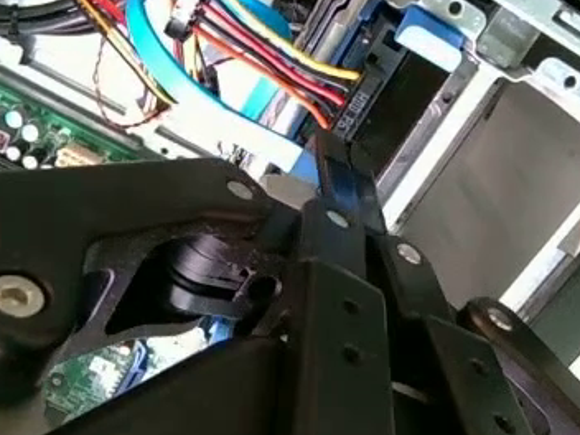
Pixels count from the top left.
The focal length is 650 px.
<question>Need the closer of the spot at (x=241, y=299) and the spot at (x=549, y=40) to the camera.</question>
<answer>spot at (x=241, y=299)</answer>
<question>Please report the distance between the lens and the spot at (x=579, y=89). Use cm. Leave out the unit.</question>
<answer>16.8</answer>
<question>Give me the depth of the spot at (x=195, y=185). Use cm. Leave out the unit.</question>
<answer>11.0</answer>
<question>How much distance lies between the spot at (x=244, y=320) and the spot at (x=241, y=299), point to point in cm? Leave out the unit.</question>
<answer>0.4</answer>
